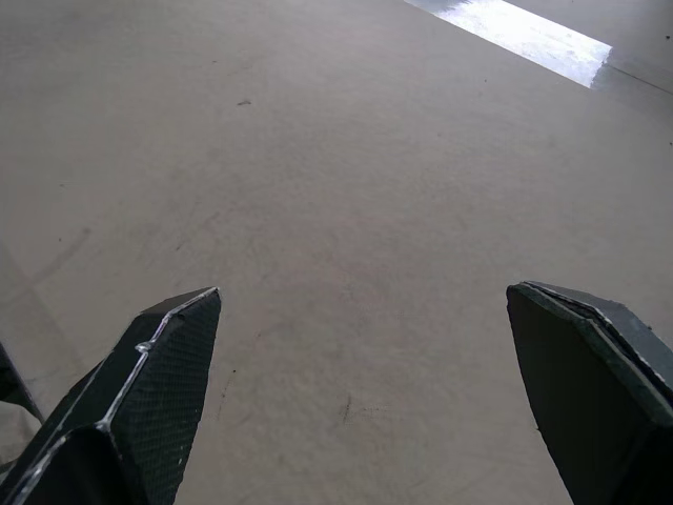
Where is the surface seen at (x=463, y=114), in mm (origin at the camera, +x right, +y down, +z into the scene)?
(79, -85, 249)

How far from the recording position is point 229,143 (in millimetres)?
246

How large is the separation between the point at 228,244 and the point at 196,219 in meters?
0.026

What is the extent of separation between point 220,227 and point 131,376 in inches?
6.06

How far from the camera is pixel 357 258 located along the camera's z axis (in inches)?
7.76

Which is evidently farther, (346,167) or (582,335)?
(346,167)

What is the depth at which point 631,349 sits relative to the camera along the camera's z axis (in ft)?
0.210

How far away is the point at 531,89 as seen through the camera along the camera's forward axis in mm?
258

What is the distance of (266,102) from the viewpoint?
0.266 m

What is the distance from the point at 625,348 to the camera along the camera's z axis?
0.213ft

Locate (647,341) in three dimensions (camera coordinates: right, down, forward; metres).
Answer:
(0.050, 0.014, 0.065)

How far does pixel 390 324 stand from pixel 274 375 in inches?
2.06

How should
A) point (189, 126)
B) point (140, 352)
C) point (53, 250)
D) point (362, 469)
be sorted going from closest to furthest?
point (140, 352)
point (362, 469)
point (53, 250)
point (189, 126)

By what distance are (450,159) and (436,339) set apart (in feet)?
0.352

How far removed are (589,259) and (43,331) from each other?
248 mm

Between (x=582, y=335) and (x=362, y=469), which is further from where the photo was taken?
(x=362, y=469)

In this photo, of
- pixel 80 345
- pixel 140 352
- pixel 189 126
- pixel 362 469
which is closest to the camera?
pixel 140 352

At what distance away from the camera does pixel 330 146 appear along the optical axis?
9.45 inches

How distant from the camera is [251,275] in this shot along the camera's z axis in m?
0.195

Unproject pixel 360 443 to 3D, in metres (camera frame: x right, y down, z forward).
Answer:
(0.010, 0.069, 0.152)

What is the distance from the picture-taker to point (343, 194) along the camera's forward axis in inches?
8.66

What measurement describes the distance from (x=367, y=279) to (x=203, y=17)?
0.270 metres
